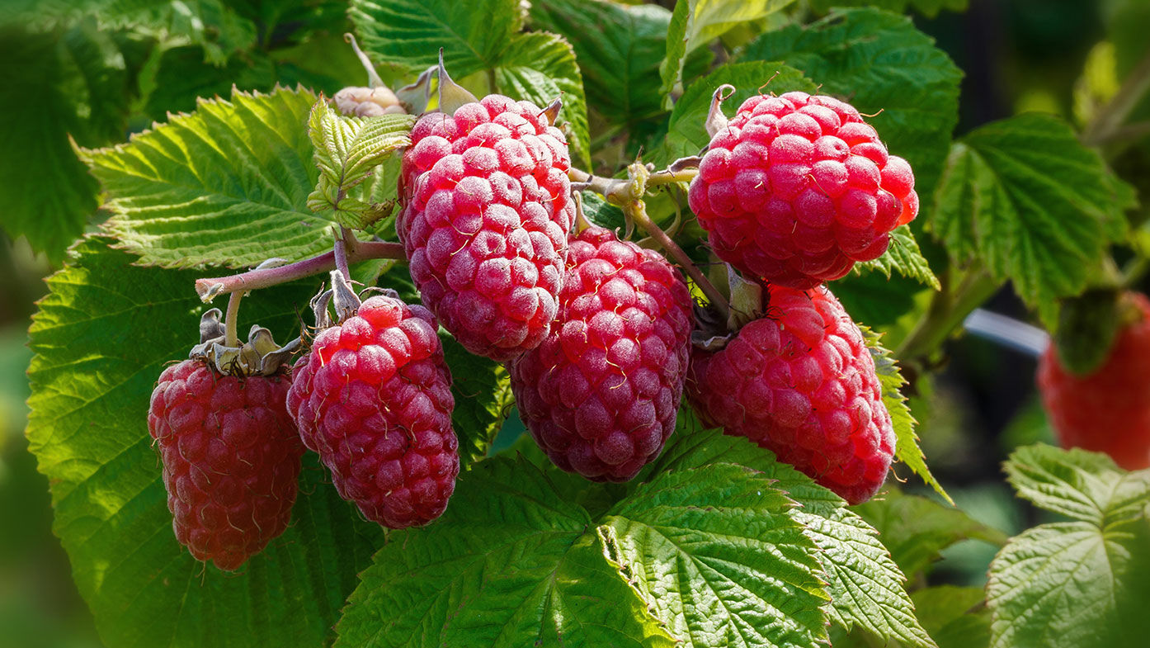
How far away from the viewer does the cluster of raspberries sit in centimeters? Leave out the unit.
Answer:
14.6
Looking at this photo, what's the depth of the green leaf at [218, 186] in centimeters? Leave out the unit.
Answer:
17.5
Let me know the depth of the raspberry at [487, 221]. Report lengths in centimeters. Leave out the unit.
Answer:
13.8
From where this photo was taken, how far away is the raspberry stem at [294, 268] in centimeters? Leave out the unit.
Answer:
14.9
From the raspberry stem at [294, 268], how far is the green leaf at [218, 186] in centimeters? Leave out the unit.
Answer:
3.1
